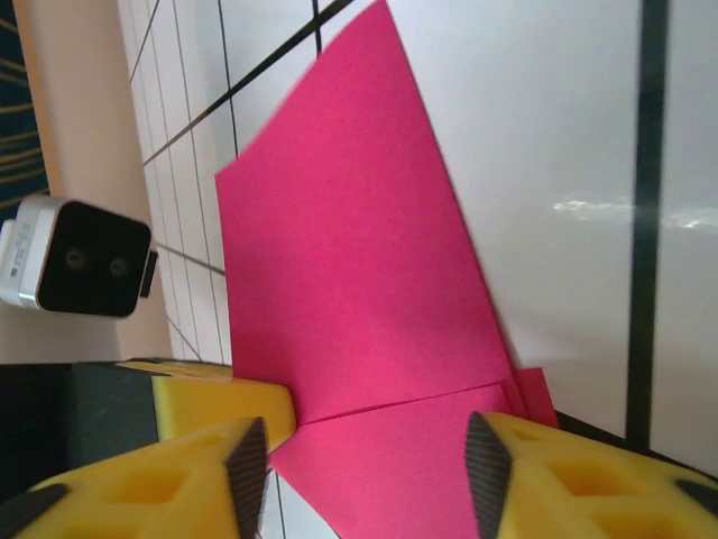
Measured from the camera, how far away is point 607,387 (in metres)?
0.08

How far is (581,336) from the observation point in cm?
7.9

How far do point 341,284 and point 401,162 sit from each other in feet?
0.14

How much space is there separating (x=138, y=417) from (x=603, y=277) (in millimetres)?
124

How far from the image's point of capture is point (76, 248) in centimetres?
16.5

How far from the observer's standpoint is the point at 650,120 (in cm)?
6.4

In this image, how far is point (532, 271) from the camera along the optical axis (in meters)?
0.09

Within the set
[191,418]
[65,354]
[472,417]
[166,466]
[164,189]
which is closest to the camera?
[166,466]

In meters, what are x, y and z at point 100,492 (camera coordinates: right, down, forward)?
(-0.037, 0.031, 0.063)

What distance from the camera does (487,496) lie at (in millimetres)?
82

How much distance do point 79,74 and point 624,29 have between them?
26.01 inches

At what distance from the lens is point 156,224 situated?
546 mm

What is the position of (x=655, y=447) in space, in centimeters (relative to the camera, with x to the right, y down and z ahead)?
(4.8, 2.8, 7.1)

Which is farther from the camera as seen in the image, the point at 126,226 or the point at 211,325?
the point at 211,325

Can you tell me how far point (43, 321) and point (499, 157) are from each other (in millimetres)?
168

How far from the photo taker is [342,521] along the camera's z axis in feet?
0.52

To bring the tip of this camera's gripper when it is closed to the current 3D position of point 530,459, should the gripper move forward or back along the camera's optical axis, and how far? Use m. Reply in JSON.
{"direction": "back", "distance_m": 0.025}

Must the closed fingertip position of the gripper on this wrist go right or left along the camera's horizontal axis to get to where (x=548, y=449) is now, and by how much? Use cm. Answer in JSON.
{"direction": "right", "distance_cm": 2.9}

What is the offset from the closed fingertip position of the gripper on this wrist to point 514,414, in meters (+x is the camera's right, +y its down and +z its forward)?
(0.031, -0.005, 0.000)

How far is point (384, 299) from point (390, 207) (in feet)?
0.08

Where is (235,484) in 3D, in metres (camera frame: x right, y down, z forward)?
(-0.021, 0.035, 0.074)

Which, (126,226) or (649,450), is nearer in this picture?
(649,450)

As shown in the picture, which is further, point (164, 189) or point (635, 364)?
point (164, 189)

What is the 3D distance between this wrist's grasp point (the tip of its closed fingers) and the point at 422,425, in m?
0.03

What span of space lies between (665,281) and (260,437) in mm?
78

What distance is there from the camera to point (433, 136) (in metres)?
0.10

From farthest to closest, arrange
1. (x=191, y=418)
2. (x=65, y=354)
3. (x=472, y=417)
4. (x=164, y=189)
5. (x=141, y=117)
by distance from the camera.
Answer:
(x=141, y=117), (x=164, y=189), (x=65, y=354), (x=191, y=418), (x=472, y=417)
